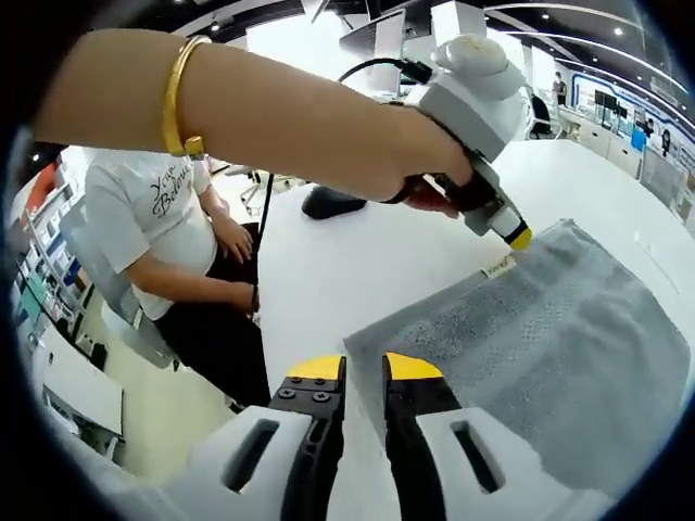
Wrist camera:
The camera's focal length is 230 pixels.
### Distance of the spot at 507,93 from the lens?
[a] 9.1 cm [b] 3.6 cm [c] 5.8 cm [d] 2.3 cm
[a]

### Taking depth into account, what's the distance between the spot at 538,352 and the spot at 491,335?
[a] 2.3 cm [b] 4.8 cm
[b]

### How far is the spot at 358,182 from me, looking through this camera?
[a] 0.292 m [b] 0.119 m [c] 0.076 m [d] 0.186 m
[b]

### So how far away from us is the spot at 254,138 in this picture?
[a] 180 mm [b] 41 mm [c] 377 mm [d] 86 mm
[d]

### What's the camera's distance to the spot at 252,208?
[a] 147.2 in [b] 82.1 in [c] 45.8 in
[b]

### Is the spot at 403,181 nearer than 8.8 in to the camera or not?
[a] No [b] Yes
[b]

